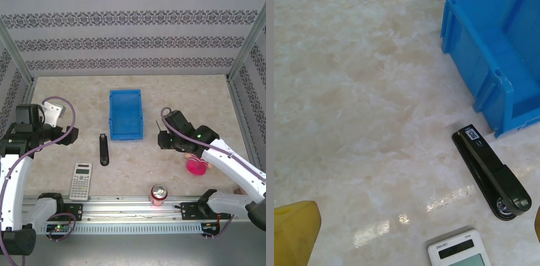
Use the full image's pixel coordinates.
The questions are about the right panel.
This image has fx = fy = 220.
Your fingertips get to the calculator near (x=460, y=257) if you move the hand 46 mm to the right, 214 mm down and 128 mm forward.
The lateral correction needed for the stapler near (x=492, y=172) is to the right.
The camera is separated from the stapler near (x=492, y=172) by 300 mm.
